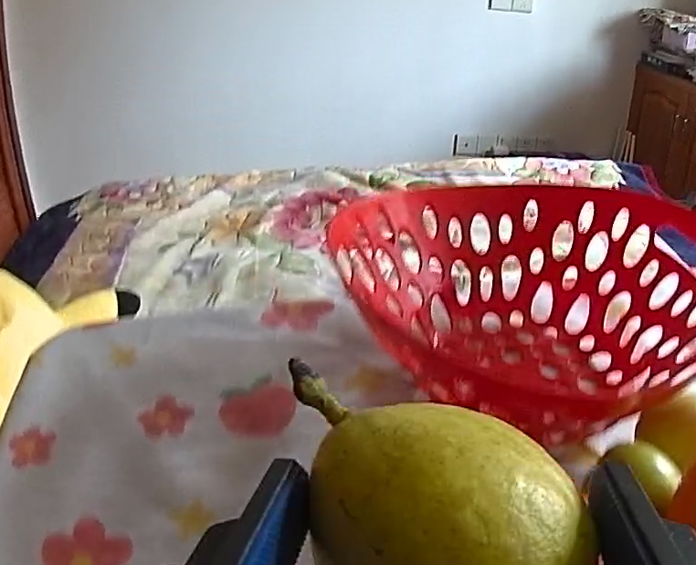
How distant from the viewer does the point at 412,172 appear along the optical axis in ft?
4.460

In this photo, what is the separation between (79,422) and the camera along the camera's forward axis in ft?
1.066

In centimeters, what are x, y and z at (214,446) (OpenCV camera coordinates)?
(-7.9, 9.2, 30.7)

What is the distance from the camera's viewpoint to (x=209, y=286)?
0.967 metres

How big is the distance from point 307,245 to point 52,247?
0.537 m

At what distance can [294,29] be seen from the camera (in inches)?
74.22

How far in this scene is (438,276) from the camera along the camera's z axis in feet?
1.284

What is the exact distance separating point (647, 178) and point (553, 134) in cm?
84.3

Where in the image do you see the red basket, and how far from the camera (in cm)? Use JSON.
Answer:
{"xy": [541, 305], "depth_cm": 39.6}

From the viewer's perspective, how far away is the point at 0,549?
0.781 feet

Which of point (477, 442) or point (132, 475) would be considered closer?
point (477, 442)

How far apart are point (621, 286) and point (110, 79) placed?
6.731 ft

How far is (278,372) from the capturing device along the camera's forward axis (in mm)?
363

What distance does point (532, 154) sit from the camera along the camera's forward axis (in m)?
2.169

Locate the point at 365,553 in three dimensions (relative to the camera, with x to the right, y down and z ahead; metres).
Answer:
(0.002, 0.047, 0.090)

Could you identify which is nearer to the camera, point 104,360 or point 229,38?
point 104,360

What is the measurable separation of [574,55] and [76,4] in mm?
1925

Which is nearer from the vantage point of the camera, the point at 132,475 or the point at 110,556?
the point at 110,556
